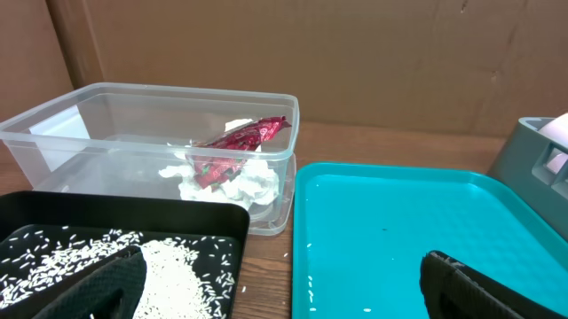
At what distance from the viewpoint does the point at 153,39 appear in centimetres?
57.4

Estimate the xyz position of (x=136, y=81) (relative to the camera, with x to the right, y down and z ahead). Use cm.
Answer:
(-32.5, -17.4, 62.6)

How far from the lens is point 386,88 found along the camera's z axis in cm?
57.2

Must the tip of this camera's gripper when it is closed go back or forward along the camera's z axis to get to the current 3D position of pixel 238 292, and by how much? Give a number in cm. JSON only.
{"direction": "forward", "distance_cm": 17.0}

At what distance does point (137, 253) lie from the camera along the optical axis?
90 mm

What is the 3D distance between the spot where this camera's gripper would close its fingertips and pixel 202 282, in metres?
0.205

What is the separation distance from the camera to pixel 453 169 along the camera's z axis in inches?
17.23

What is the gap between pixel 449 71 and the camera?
54.3 cm

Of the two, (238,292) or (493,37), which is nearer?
(238,292)

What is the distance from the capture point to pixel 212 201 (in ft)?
0.996

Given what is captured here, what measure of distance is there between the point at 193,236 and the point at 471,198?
1.234 feet

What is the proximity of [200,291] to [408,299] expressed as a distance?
0.191 meters

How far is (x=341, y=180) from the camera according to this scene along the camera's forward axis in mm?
426

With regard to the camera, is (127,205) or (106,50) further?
(106,50)

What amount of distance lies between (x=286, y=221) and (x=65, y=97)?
33.8 centimetres

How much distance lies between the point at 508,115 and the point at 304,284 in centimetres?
56.7

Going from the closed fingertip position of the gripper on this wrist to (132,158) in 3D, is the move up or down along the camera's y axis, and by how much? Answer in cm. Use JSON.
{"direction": "up", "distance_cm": 3.6}

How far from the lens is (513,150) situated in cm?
40.9

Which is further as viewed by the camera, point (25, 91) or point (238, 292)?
point (25, 91)

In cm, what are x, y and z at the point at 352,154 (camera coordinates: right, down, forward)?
(11.8, -1.0, 50.2)

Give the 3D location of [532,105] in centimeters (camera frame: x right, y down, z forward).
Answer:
(48.7, -10.9, 56.0)

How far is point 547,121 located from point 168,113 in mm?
559

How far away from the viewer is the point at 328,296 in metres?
0.264

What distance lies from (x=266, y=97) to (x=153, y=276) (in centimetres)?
27.3

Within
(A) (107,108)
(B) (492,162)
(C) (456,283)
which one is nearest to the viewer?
(C) (456,283)

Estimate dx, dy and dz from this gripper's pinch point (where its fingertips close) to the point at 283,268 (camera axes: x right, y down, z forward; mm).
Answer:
(0, 76, 195)

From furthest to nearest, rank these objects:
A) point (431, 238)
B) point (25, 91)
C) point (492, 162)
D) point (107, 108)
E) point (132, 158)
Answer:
point (25, 91) → point (492, 162) → point (107, 108) → point (431, 238) → point (132, 158)
